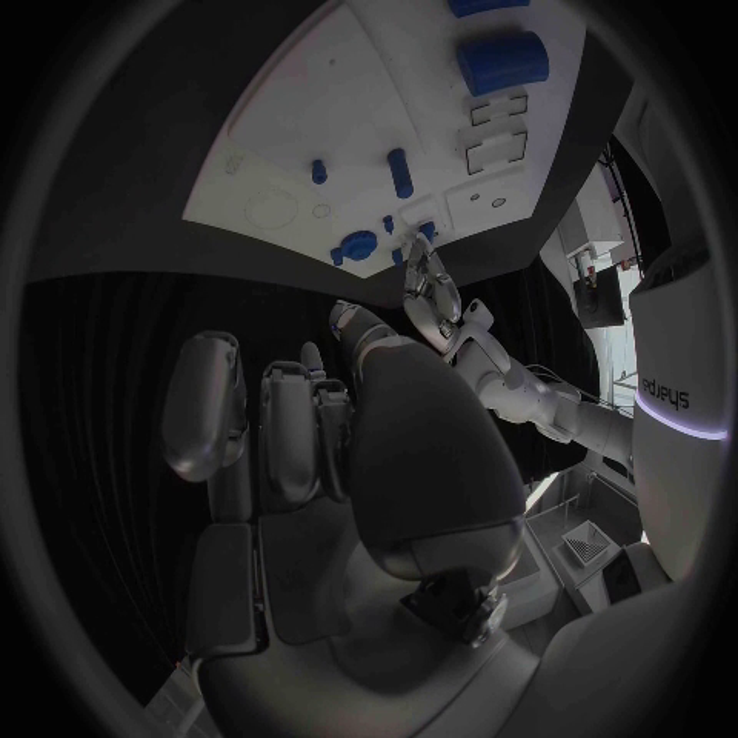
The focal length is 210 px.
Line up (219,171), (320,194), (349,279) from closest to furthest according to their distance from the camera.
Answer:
(219,171) < (320,194) < (349,279)

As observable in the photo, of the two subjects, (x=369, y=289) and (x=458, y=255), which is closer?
(x=458, y=255)

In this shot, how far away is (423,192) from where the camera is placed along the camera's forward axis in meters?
0.228

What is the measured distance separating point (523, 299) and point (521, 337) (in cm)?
19.8

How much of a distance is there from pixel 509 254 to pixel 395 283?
1.139 feet

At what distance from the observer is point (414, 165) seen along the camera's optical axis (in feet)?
0.551

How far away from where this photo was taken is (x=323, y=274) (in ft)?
1.390

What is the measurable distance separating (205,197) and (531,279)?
5.053 feet

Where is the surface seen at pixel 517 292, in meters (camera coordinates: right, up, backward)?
(0.973, 0.384, -1.061)

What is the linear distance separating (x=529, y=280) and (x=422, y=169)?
52.01 inches

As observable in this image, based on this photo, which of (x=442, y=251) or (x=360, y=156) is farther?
(x=442, y=251)

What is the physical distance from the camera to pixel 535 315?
3.389 feet

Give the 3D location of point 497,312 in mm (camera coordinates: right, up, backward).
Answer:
(809, 270, -1079)

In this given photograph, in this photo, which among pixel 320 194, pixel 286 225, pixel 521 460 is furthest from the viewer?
pixel 521 460

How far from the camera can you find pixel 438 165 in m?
0.183

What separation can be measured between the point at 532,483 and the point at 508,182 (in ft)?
4.819

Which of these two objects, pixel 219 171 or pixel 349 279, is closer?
pixel 219 171

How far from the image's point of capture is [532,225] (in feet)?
1.028

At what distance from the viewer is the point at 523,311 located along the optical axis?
3.493 ft

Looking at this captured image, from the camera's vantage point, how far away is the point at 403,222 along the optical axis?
11.37 inches

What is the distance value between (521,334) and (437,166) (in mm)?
1287

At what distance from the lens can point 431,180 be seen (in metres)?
0.207

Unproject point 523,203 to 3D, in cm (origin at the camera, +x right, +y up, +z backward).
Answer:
(26.3, 21.8, -23.7)
